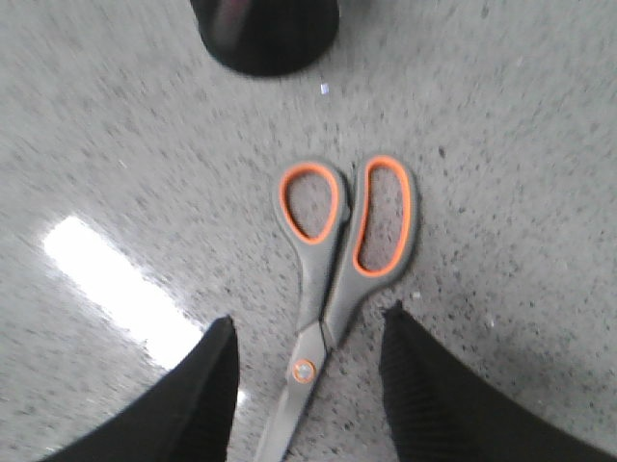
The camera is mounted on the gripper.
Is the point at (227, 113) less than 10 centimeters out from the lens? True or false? false
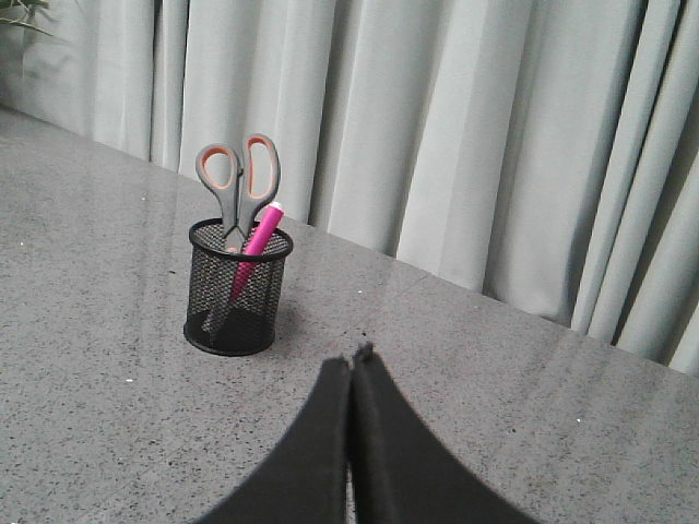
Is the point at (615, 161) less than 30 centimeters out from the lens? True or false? false
